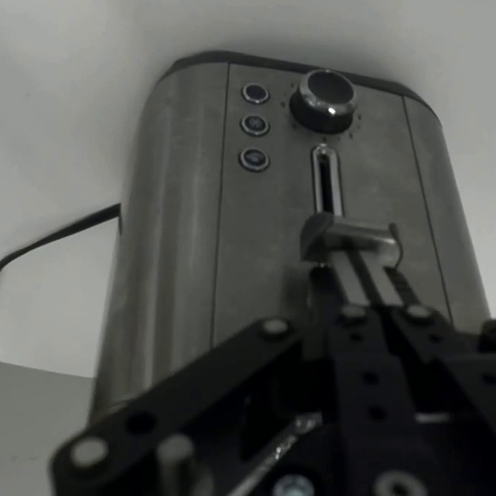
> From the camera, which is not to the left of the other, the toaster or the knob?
The knob
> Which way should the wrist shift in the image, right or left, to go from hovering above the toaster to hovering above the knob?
Right
